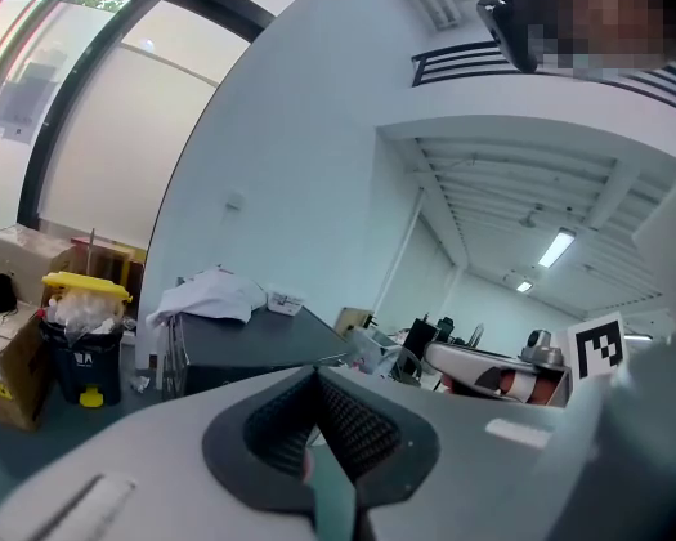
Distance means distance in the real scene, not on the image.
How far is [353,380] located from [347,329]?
2059 mm

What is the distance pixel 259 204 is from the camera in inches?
42.27

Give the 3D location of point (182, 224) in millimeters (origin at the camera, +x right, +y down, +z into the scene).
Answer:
(-796, -247, 807)

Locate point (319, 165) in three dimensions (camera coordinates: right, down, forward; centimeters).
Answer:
(-11.3, -73.8, 127.4)

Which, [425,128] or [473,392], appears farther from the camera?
[425,128]

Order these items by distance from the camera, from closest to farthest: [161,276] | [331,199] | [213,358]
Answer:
[213,358] → [161,276] → [331,199]

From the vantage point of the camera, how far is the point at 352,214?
1631mm

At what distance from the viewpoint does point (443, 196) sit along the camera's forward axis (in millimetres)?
2648

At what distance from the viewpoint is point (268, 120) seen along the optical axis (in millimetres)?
938

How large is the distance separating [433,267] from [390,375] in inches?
103.31

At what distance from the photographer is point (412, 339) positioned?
9.852 ft

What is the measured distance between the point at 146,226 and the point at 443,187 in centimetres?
324.6

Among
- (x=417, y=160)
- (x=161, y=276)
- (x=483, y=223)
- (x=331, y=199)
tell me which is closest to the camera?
(x=161, y=276)

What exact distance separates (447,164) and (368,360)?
2265mm

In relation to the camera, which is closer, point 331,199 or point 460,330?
point 331,199

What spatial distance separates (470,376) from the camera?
0.471ft

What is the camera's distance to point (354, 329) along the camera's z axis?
6.729 feet

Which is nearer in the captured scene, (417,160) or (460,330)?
(417,160)

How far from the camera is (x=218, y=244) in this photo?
97.1 centimetres

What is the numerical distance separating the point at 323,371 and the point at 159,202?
1.45 m

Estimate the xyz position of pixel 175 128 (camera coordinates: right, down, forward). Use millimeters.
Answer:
(-976, -916, 811)

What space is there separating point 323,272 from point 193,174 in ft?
3.76

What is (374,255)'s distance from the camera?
204.4 cm
